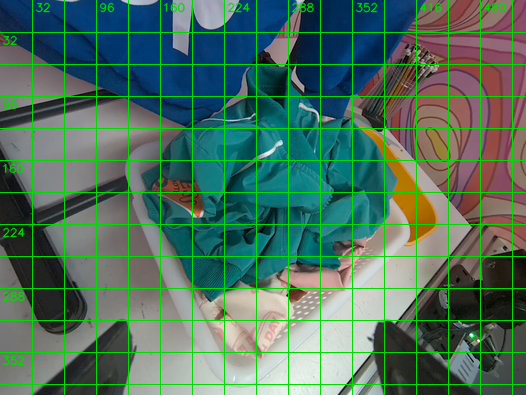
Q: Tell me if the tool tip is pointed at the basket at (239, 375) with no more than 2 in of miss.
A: No.
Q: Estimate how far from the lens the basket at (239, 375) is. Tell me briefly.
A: It's roughly 8.4 in from the lens.
